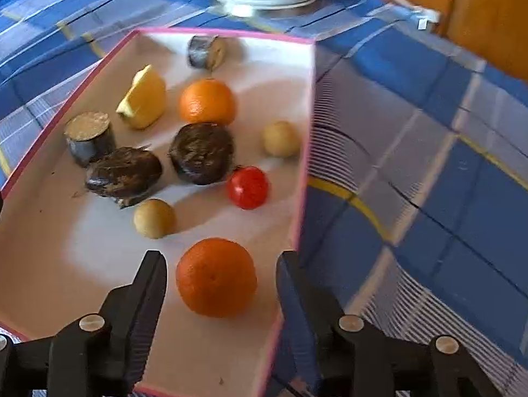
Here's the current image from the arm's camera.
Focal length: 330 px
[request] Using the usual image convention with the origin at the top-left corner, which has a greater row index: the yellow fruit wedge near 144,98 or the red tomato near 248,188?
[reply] the red tomato
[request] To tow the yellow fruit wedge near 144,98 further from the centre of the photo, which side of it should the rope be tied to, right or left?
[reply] left
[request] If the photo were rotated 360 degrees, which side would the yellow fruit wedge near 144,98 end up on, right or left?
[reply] left
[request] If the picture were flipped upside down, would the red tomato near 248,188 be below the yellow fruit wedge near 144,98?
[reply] no
